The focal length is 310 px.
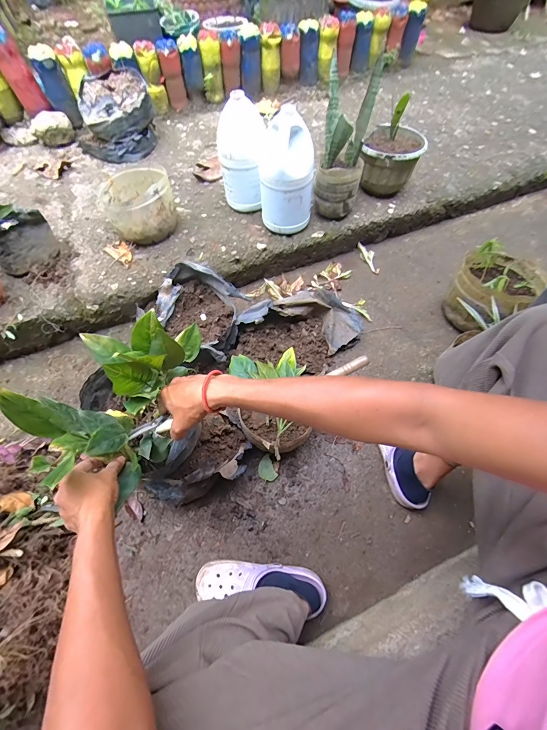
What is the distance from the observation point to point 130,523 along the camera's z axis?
707 mm

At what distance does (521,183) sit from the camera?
1308mm

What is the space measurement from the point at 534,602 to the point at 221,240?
3.336 feet

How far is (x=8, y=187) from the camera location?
1099mm

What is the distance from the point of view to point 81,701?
0.21 m

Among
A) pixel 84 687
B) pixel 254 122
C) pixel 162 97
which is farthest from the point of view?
pixel 162 97

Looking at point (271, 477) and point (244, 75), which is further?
point (244, 75)

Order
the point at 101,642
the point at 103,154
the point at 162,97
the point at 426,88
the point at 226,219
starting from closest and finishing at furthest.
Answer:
1. the point at 101,642
2. the point at 226,219
3. the point at 103,154
4. the point at 162,97
5. the point at 426,88

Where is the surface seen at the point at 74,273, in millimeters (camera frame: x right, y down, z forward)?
(-574, -262, 902)

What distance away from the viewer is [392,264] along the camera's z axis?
1115 millimetres

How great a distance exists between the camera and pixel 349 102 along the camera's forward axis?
146.0 centimetres

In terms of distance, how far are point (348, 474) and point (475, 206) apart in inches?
47.11

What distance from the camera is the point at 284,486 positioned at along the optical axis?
0.74 meters

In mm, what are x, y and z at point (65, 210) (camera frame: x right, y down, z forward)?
(-688, -511, 1035)

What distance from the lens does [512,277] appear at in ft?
2.98

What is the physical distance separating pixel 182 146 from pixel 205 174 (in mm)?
244

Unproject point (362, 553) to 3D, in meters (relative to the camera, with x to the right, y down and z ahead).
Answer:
(0.192, 0.406, 0.676)

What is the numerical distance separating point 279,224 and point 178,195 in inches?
16.20

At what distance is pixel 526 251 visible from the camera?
1225 millimetres

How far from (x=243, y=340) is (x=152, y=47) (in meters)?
1.22

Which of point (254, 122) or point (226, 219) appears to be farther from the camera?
point (226, 219)

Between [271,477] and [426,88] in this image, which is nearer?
[271,477]

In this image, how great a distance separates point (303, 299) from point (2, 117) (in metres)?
1.36
